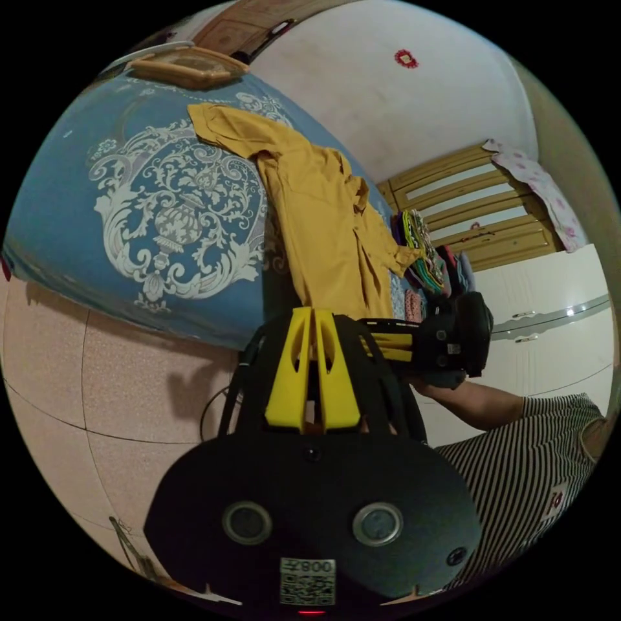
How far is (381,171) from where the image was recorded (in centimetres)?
225.4

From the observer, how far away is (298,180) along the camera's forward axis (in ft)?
1.428

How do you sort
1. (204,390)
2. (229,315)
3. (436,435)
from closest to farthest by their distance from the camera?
(229,315) < (204,390) < (436,435)

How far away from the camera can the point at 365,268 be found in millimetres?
604

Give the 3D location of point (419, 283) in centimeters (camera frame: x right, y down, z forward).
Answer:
(70.9, -22.7, 108.7)

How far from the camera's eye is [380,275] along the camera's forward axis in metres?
0.705

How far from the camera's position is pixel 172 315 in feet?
0.845

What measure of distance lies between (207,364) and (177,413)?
0.278m

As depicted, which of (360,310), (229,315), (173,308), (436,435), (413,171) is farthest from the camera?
(413,171)

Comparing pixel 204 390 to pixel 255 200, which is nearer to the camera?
pixel 255 200

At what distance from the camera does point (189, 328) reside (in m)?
0.314

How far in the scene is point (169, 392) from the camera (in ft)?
1.999

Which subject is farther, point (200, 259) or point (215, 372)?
point (215, 372)

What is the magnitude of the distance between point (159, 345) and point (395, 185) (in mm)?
3444

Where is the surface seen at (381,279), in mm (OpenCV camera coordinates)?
(280, -153, 712)

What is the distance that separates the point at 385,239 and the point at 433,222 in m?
1.750

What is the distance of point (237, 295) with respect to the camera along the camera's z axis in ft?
0.928

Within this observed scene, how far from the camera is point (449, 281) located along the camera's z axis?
124.6 cm

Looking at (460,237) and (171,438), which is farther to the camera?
(460,237)

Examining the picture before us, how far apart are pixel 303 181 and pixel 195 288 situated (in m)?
0.444

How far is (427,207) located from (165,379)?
3118 mm

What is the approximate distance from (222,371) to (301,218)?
769 millimetres

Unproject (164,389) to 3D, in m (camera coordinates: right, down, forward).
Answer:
(-0.644, 0.315, 0.596)
